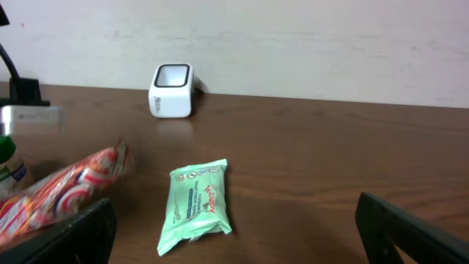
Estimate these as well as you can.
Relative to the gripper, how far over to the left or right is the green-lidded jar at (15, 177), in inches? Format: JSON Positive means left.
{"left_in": 11.4}
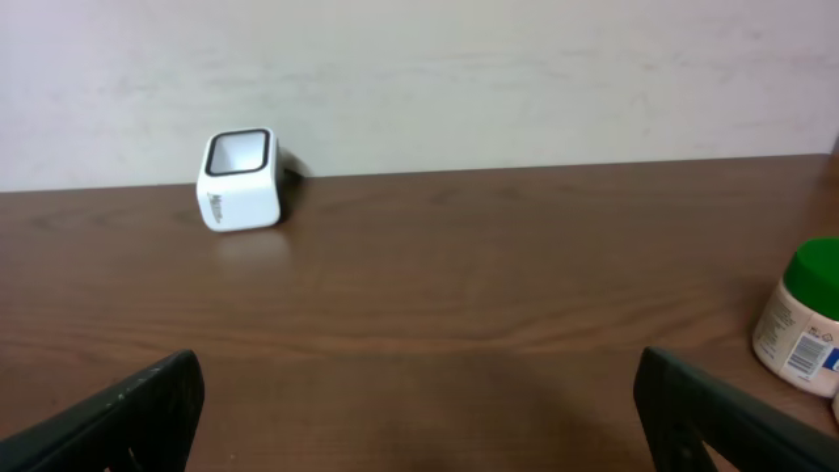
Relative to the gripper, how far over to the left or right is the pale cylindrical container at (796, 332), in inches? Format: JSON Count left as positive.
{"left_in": -9.3}
